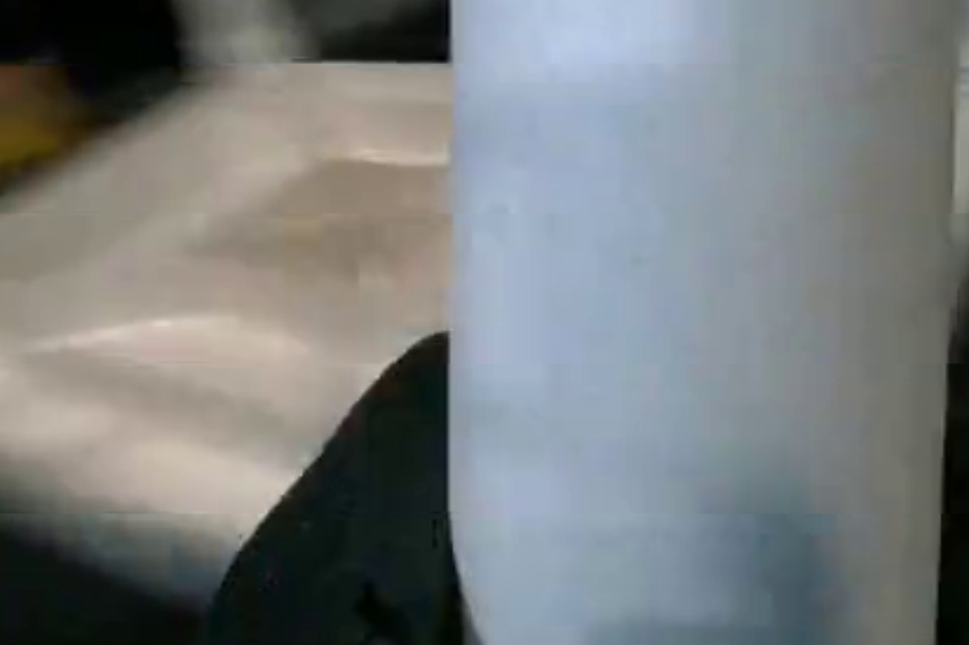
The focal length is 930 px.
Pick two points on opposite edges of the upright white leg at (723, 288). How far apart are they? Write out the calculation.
True span ≈ 3.9 cm
Opposite edges: (454, 287), (951, 289)
Span in pixels = √((951 − 454)² + (289 − 287)²) = 497 px
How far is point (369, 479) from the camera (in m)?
0.080
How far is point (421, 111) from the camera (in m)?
0.619
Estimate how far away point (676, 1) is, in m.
0.062
